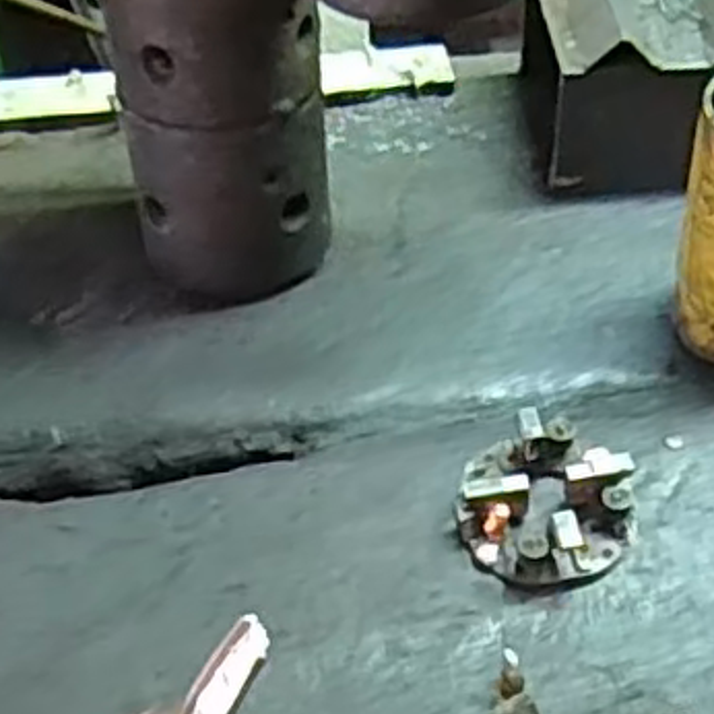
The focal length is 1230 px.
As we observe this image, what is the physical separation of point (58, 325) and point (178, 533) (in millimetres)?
143

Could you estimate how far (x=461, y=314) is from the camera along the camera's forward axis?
1.868 ft

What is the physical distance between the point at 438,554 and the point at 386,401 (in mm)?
87

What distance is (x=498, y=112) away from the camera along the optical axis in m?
0.683

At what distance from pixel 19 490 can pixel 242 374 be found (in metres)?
0.106

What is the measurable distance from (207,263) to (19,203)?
0.149 meters

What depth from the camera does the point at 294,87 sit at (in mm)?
524

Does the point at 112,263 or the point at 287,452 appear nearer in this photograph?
the point at 287,452

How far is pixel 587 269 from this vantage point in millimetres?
586

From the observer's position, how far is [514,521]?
47.1 cm

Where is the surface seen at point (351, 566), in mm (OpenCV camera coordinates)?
(-2, 81, 477)

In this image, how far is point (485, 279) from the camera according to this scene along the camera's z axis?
585mm

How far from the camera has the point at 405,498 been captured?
0.495m

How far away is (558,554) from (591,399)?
9.1cm

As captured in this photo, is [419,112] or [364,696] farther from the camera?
[419,112]

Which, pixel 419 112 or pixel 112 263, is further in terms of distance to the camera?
pixel 419 112

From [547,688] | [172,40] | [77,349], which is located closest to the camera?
[547,688]

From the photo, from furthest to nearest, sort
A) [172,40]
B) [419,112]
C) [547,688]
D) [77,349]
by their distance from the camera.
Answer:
[419,112] → [77,349] → [172,40] → [547,688]

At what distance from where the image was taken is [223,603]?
467mm

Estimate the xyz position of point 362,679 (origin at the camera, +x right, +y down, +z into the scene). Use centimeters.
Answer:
(0.2, 11.7, 44.5)

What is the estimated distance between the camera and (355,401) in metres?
0.540

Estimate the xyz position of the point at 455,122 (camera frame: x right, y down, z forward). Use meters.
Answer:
(0.055, -0.130, 0.680)
